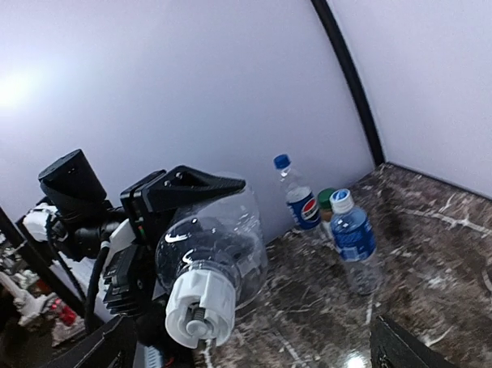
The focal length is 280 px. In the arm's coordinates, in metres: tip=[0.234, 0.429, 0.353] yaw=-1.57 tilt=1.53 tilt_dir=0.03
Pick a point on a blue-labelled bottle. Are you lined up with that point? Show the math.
Blue-labelled bottle: pixel (352, 230)
Where the gripper would land if it went straight down: below the image
Gap right in the image ≈ 0.059 m
Gap up in the image ≈ 0.263 m
Image right, in the arm's axes = (cos(yaw), sin(yaw)) = (cos(-1.57), sin(-1.57)) = (0.001, -1.000)
Image up, in the arm's axes = (-sin(yaw), cos(yaw)) = (1.000, 0.001)
Move = gap right × image right + gap up × image up = 0.059 × (0.001, -1.000) + 0.263 × (1.000, 0.001) = (0.263, -0.059) m
Goal = tip + move = (0.234, 0.429) + (0.263, -0.059) = (0.497, 0.370) m
Distance to move = √(0.263² + (-0.059)²) = 0.270 m
Lined up (within 0.02 m)? 0.270 ≥ 0.02, so no
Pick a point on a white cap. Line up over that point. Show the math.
White cap: pixel (341, 200)
Where the gripper would land if it went straight down: below the image
Gap right in the image ≈ 0.062 m
Gap up in the image ≈ 0.280 m
Image right, in the arm's axes = (cos(yaw), sin(yaw)) = (cos(-1.57), sin(-1.57)) = (0.001, -1.000)
Image up, in the arm's axes = (-sin(yaw), cos(yaw)) = (1.000, 0.001)
Move = gap right × image right + gap up × image up = 0.062 × (0.001, -1.000) + 0.280 × (1.000, 0.001) = (0.280, -0.062) m
Goal = tip + move = (0.234, 0.429) + (0.280, -0.062) = (0.514, 0.367) m
Distance to move = √(0.280² + (-0.062)²) = 0.287 m
Lined up before moving (within 0.02 m)? 0.287 ≥ 0.02, so no
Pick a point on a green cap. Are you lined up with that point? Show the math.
Green cap: pixel (323, 198)
Where the gripper would land if it went straight down: below the image
Gap right in the image ≈ 0.037 m
Gap up in the image ≈ 0.362 m
Image right, in the arm's axes = (cos(yaw), sin(yaw)) = (cos(-1.57), sin(-1.57)) = (0.001, -1.000)
Image up, in the arm's axes = (-sin(yaw), cos(yaw)) = (1.000, 0.001)
Move = gap right × image right + gap up × image up = 0.037 × (0.001, -1.000) + 0.362 × (1.000, 0.001) = (0.362, -0.037) m
Goal = tip + move = (0.234, 0.429) + (0.362, -0.037) = (0.596, 0.392) m
Distance to move = √(0.362² + (-0.037)²) = 0.364 m
Lined up (within 0.02 m)? 0.364 ≥ 0.02, so no
